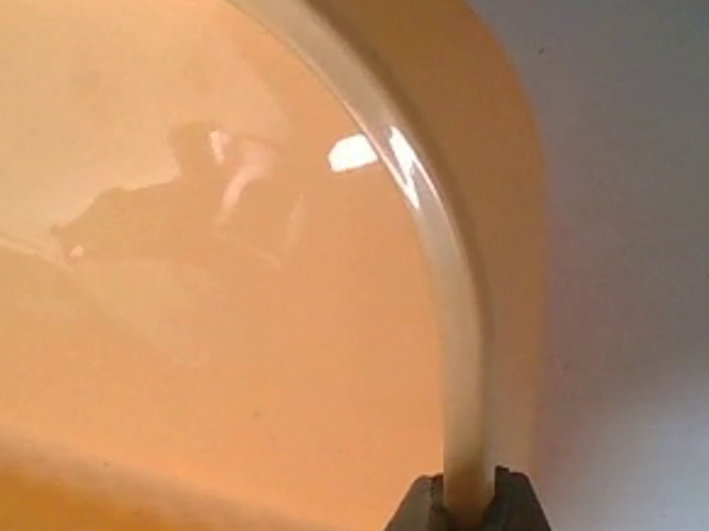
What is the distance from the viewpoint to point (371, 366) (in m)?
0.205

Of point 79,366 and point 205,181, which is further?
point 79,366

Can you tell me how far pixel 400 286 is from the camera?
19.5 centimetres

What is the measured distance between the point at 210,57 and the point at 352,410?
78 mm

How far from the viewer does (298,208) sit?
201 millimetres

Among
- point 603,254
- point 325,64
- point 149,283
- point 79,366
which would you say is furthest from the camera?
point 79,366

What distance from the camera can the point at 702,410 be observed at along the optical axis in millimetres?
192

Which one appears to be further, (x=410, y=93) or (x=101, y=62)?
(x=101, y=62)

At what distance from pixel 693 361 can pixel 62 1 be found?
14.8cm

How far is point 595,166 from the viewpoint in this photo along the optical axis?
209 mm

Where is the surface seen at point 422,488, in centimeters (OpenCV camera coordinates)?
(1.0, 3.1, 13.2)

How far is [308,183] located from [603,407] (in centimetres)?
7.8

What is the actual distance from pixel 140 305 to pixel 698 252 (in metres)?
0.128

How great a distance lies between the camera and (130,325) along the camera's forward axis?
23.6cm

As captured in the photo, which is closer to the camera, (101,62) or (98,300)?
(101,62)

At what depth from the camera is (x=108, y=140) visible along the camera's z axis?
0.218 m

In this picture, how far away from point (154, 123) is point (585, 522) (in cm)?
12.5

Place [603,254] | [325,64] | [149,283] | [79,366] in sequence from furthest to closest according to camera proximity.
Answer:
1. [79,366]
2. [149,283]
3. [603,254]
4. [325,64]

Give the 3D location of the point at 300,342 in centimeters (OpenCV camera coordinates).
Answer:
(-1.1, 1.7, 21.3)

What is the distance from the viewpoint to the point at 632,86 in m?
0.207

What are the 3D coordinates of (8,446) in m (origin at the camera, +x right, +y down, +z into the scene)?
(-0.094, 0.050, 0.268)

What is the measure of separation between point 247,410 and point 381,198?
0.068 meters

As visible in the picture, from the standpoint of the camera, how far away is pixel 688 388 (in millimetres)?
194
